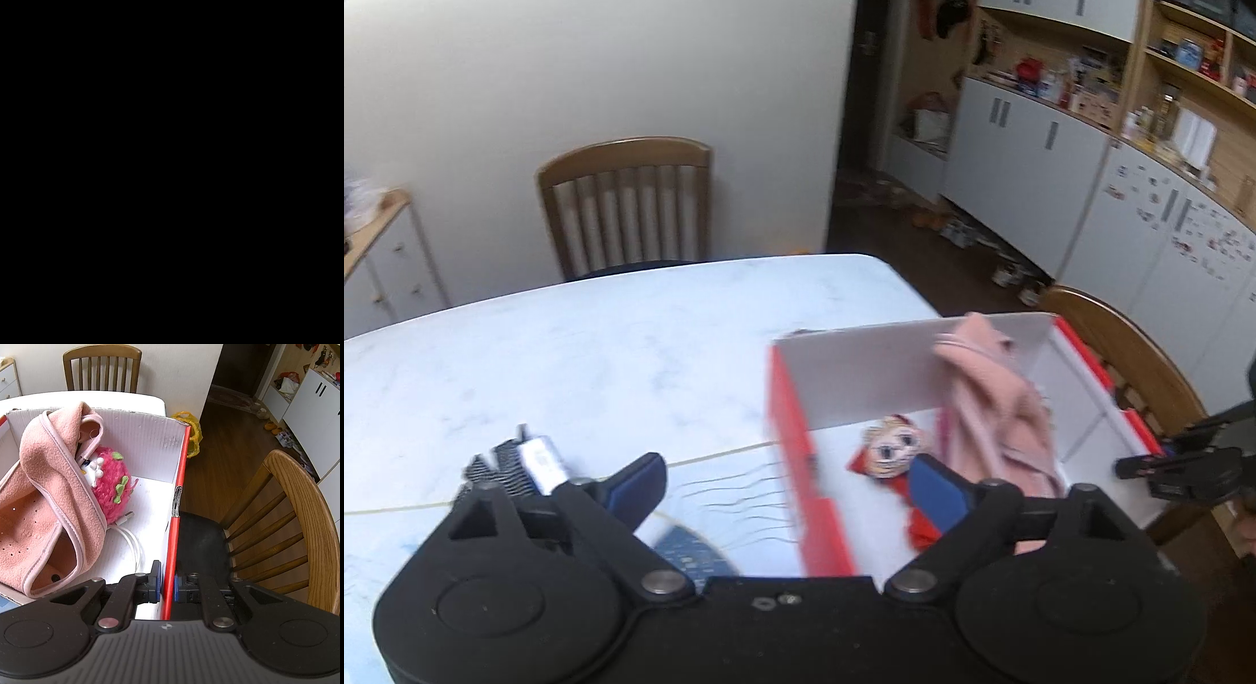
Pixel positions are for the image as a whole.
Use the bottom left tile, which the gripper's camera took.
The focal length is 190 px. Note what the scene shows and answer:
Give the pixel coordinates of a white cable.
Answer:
(137, 545)

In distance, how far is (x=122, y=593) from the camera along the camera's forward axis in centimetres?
7.3

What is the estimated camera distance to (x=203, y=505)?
1.233 meters

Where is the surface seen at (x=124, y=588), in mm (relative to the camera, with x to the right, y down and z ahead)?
(-20, 32, 79)

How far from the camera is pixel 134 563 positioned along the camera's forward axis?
21.9 cm

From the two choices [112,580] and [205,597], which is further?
[112,580]

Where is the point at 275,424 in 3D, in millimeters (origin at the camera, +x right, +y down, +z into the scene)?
(1307, -1120, 1980)

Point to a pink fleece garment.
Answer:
(37, 514)

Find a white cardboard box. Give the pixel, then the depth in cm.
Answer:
(142, 436), 21.7 cm

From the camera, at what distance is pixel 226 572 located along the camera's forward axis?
590 mm

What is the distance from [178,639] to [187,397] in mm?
1277

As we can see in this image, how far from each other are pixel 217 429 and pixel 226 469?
1.828 feet

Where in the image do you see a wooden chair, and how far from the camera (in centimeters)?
[312,514], 31.5 centimeters

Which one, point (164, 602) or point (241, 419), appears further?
point (241, 419)

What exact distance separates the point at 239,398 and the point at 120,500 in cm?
274.5

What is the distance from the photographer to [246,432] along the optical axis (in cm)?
181.5

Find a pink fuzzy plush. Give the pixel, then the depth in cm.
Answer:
(113,485), 18.2 cm

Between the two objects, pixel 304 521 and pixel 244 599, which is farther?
pixel 304 521

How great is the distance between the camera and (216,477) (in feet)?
4.519

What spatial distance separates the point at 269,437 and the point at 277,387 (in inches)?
34.70

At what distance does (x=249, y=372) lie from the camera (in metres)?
1.999

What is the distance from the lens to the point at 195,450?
123.7cm
